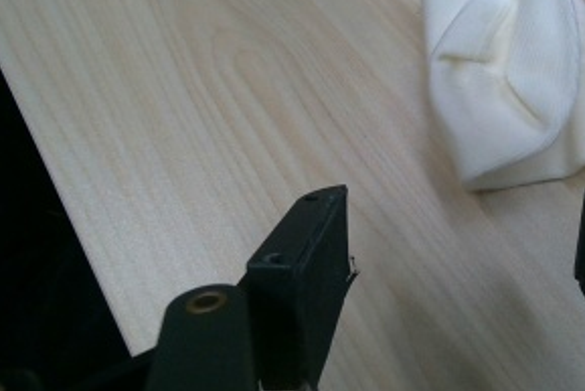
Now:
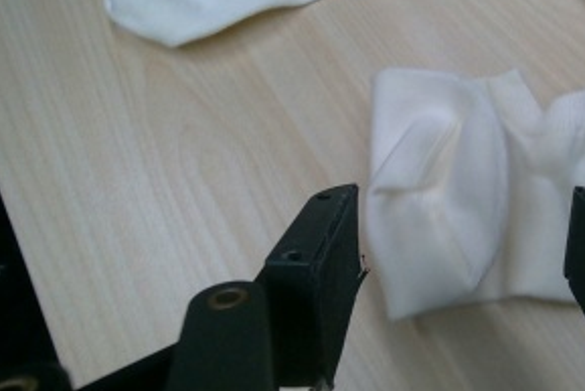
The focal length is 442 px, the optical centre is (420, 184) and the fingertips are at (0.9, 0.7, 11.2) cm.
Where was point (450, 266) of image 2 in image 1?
[520, 130]
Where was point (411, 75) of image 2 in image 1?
out of view
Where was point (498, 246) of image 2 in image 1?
[569, 114]
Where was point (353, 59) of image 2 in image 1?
out of view
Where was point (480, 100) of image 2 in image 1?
out of view
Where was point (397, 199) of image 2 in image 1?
[460, 68]
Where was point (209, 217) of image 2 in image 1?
[249, 111]
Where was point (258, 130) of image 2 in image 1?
[296, 31]
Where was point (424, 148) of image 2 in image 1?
[484, 20]
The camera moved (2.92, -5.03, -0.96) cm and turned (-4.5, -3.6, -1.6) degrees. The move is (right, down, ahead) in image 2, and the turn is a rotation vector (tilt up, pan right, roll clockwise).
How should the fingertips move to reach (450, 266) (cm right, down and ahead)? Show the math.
In image 1: (520, 130)
Lens distortion: small
Corrected for the turn = (520, 130) rotated by (4.5, 3.6, 1.6) degrees = (553, 96)
Parallax in y = 96 - 266 = -170 px
Pixels from centre = 96 - 184 = -88 px
Depth = (focal length * move down - pixels from centre * move ahead) / parallax = (442 * (-5.03) - (-88) * (-0.96)) / (-170) = (-2223.26 - 84.48) / (-170) = -2307.74 / (-170) = 13.6 cm
Right of the camera = (x - centre x) * depth / focal length = (450 - 420) * 13.6 / 442 = 0.9 cm
Down from the camera = (y - centre y) * depth / focal length = (266 - 184) * 13.6 / 442 = 2.5 cm
From the fingertips = (right, down, depth) - fingertips = (0.9, 2.5, 13.6) - (0.9, 0.7, 11.2) = (0.0, 1.8, 2.4) cm
Between the fingers? no
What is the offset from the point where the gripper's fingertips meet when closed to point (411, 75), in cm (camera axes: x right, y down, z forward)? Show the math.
In image 1: out of view, so can't triangulate
Depth by eye: about 14.8 cm
Right of the camera = (x - centre x) * depth / focal length = (411 - 420) * 14.8 / 442 = -0.3 cm
Down from the camera = (y - centre y) * depth / focal length = (75 - 184) * 14.8 / 442 = -3.6 cm
From the fingertips = (right, down, depth) - fingertips = (-0.3, -3.6, 14.8) - (0.9, 0.7, 11.2) = (-1.2, -4.3, 3.6) cm
Between the fingers? no
